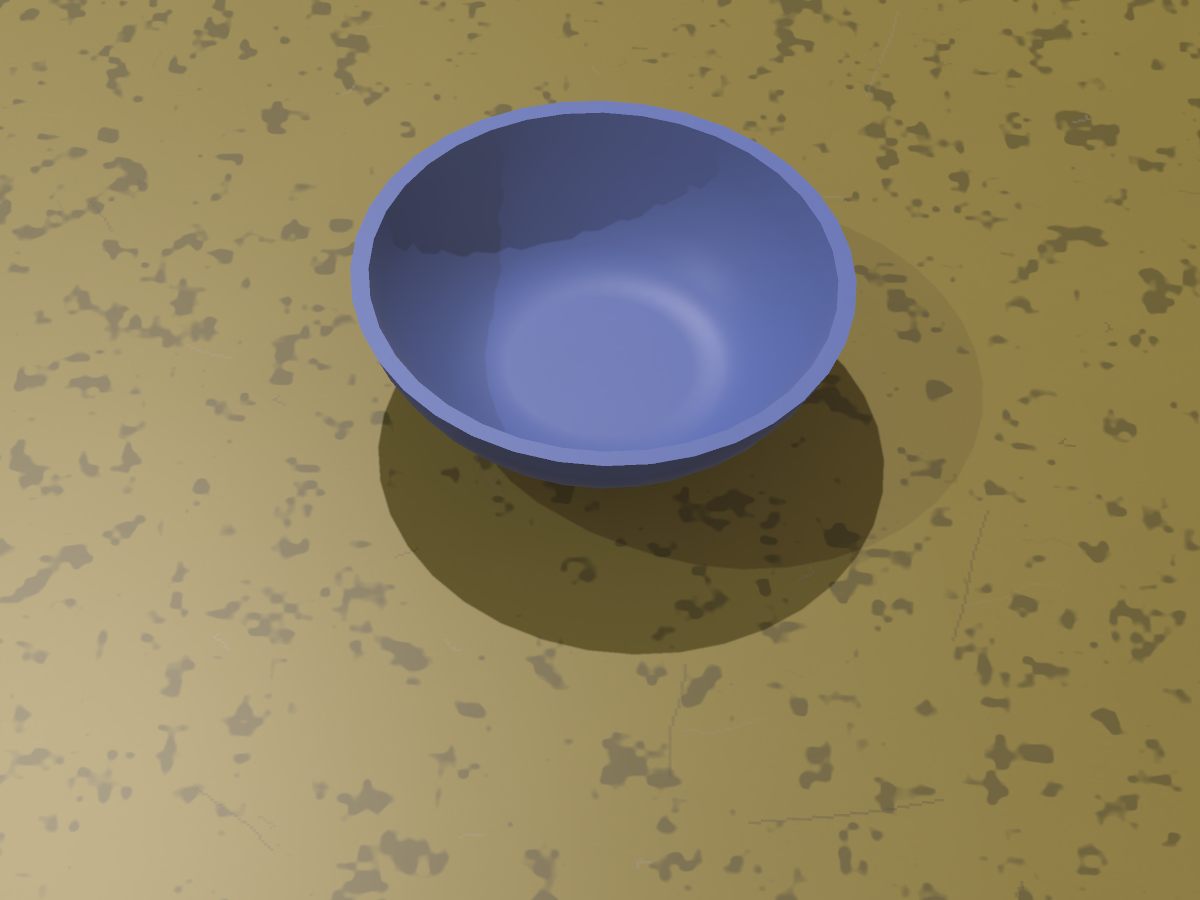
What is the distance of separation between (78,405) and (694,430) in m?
0.103

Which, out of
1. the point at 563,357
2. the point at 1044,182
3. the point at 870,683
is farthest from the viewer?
the point at 1044,182

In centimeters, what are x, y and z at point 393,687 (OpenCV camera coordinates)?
(-3.2, 3.7, 52.4)

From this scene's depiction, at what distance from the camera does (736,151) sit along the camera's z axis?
57.1cm

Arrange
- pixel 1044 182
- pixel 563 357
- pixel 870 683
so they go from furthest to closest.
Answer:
pixel 1044 182, pixel 563 357, pixel 870 683

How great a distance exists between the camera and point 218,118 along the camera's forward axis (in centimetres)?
60.7

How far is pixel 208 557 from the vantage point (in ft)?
1.772

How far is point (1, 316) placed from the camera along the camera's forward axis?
1.880 feet

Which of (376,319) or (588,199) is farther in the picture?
(588,199)

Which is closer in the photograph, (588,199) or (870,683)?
(870,683)

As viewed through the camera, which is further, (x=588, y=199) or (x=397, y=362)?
(x=588, y=199)

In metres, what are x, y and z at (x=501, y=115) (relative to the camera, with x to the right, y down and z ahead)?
(-0.017, -0.057, 0.573)

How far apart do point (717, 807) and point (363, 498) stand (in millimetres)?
83

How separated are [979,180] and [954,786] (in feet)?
0.443

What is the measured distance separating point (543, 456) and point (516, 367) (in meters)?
0.045

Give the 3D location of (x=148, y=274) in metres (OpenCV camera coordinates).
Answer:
(-0.079, -0.031, 0.581)

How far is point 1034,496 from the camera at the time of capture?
1.823ft

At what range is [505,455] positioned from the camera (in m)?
0.526

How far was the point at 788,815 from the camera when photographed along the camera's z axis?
511mm

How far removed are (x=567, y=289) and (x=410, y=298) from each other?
0.101 ft

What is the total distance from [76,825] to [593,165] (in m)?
0.151

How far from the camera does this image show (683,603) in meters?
0.538

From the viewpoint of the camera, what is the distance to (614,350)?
56.8 cm
